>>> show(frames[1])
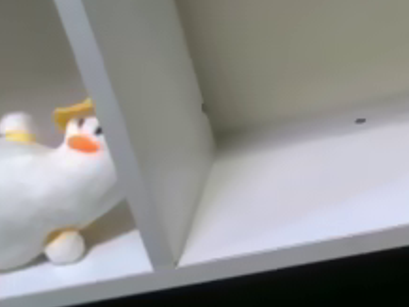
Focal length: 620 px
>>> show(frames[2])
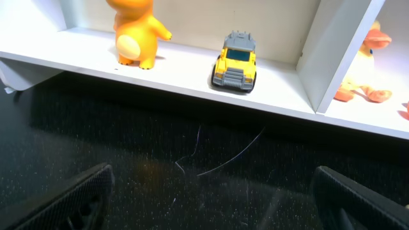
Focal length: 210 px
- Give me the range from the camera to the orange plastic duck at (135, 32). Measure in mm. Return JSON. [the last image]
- {"answer_mm": 305}
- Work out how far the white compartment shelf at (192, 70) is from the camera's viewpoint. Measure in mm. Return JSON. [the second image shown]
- {"answer_mm": 353}
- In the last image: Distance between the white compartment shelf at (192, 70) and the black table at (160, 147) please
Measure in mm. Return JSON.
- {"answer_mm": 138}
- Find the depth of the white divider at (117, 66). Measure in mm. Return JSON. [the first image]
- {"answer_mm": 301}
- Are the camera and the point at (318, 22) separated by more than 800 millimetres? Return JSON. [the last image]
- {"answer": false}
